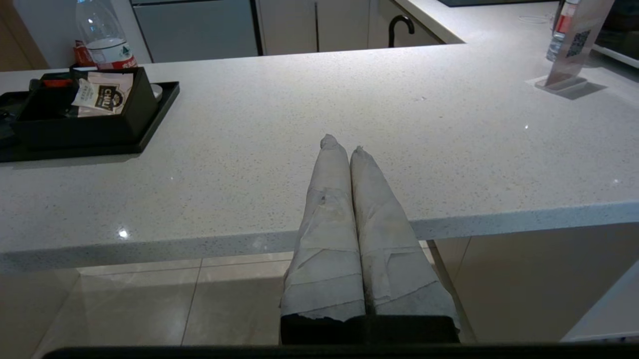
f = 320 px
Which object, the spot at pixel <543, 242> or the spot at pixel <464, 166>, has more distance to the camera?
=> The spot at pixel <543, 242>
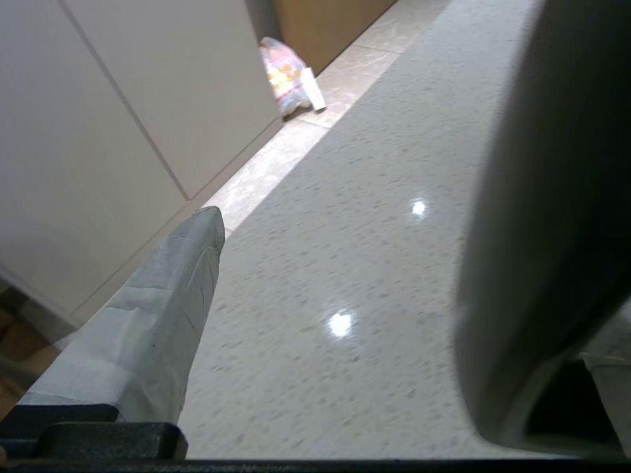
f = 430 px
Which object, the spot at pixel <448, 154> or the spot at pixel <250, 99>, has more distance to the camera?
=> The spot at pixel <250, 99>
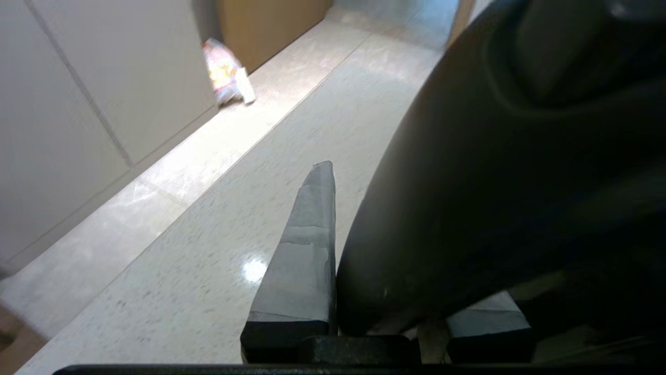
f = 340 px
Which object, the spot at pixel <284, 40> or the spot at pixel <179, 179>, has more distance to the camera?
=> The spot at pixel <284, 40>
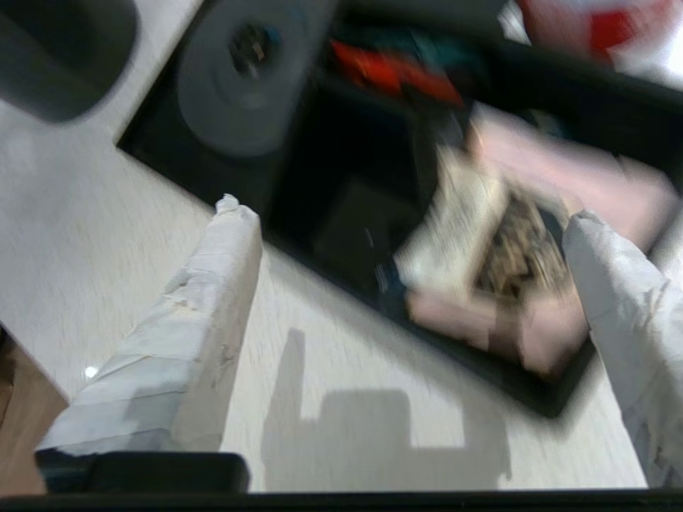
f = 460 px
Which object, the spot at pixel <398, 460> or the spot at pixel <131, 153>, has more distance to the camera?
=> The spot at pixel <131, 153>
